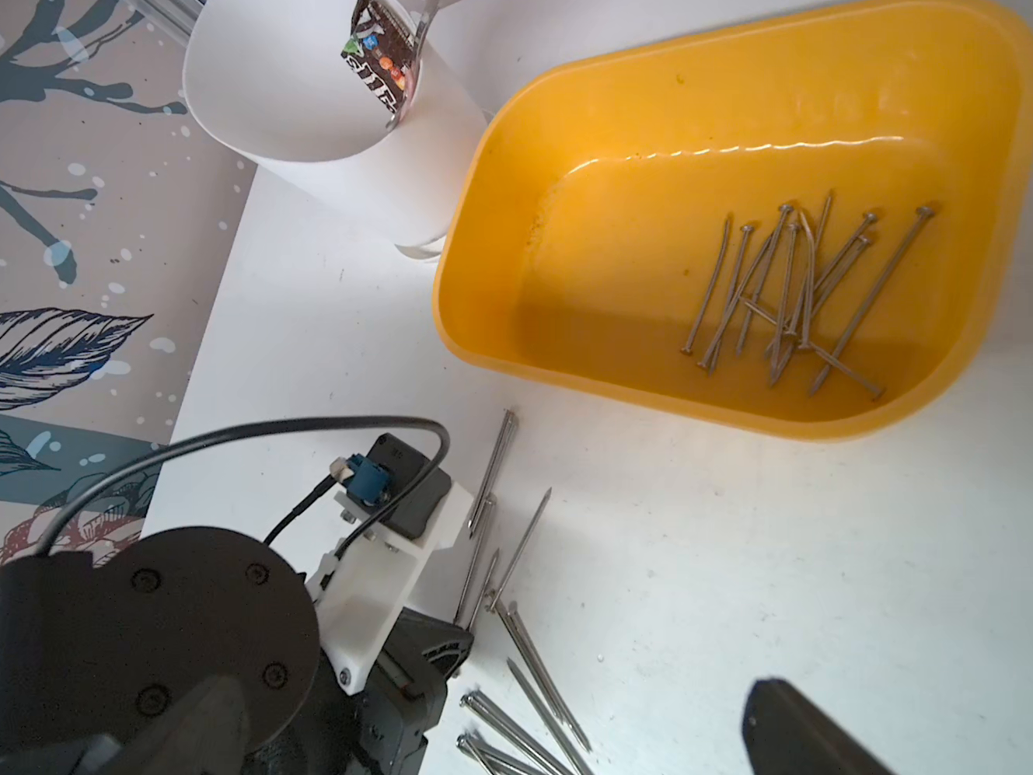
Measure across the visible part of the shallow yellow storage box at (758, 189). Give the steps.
Actual size ~ 24.1 cm
Endpoints: (489, 127), (1012, 248)
Size in pixels = sqrt((1012 - 489)**2 + (248 - 127)**2) = 537 px
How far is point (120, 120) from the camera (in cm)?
57.2
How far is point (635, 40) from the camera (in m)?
0.35
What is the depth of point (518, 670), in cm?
28.8
